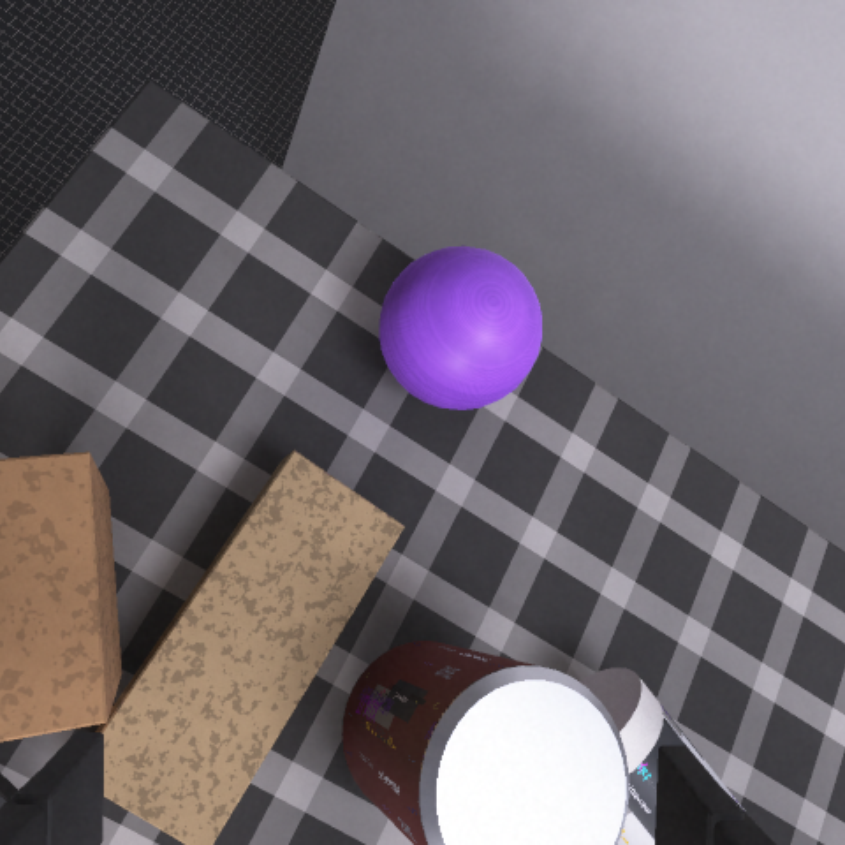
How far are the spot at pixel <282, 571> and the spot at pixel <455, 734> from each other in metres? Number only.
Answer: 0.101
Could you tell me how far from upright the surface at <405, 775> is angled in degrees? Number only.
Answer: 0
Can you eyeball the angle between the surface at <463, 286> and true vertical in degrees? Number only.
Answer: 68
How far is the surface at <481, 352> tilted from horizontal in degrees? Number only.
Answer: 35
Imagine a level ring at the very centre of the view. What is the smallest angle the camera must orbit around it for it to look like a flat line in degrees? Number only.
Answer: 68
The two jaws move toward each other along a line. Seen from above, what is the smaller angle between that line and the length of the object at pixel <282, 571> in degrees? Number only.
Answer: 59
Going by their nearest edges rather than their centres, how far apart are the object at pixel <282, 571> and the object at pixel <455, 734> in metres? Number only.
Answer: 0.024
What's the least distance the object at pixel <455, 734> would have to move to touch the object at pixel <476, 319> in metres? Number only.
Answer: 0.102
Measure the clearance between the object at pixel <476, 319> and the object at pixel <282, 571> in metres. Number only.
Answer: 0.052
